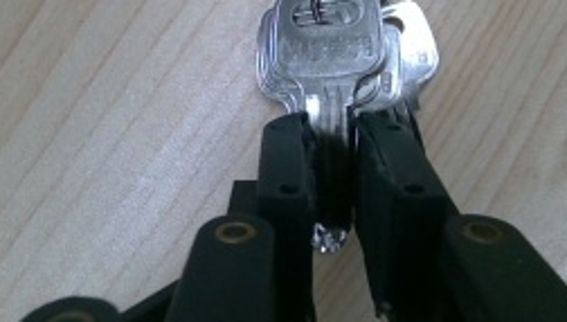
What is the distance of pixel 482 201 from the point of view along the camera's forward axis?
11.2cm

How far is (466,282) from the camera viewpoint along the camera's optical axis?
6.3 centimetres

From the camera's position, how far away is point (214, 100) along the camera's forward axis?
0.113 meters

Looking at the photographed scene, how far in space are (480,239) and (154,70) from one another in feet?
0.259

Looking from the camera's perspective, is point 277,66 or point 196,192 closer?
point 277,66

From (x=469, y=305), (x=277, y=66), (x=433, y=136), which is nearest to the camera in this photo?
(x=469, y=305)

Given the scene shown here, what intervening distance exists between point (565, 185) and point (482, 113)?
2.5 centimetres

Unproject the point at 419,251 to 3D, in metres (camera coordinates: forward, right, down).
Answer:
(0.075, 0.021, 0.014)

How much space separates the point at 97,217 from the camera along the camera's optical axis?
0.377ft

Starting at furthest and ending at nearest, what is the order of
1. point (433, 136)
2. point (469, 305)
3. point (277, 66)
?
point (433, 136), point (277, 66), point (469, 305)

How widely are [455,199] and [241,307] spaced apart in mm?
71

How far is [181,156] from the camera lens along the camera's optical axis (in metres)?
0.114

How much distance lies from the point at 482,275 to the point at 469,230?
1.0 cm

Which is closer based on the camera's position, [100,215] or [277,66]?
[277,66]

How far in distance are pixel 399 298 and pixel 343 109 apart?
35 mm

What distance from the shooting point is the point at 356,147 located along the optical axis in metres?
0.091

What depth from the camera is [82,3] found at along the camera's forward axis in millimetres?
112

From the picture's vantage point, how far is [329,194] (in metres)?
0.094

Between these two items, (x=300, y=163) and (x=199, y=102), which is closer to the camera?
(x=300, y=163)

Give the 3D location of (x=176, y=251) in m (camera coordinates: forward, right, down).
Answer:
(0.115, -0.025, 0.021)

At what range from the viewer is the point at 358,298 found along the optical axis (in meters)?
0.114

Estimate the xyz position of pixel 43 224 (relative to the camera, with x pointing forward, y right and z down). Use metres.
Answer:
(0.116, -0.056, 0.015)
